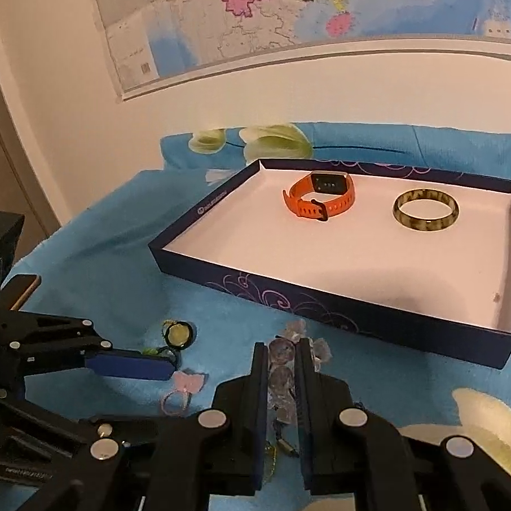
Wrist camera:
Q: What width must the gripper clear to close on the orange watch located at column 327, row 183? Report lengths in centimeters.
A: 7.0 cm
